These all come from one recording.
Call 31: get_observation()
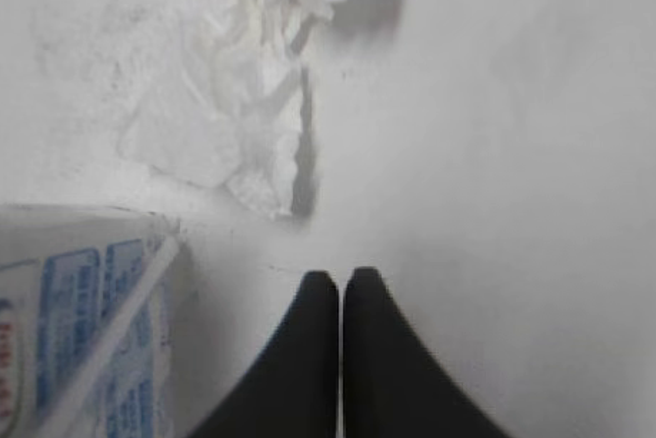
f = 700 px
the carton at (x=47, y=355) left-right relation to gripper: left
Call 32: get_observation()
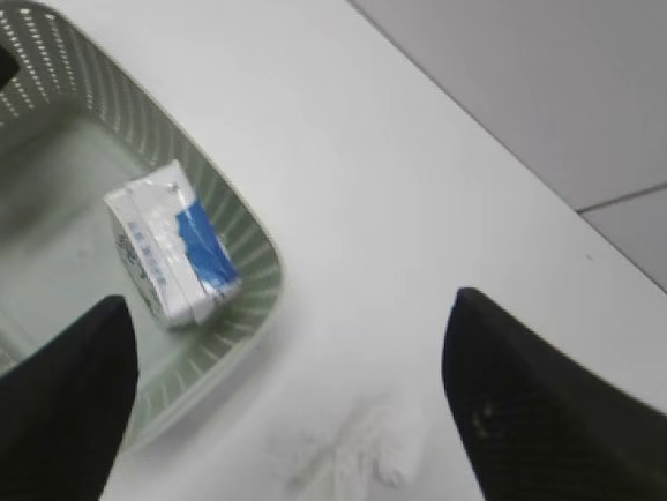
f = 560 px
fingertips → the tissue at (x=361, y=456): 27.7 cm
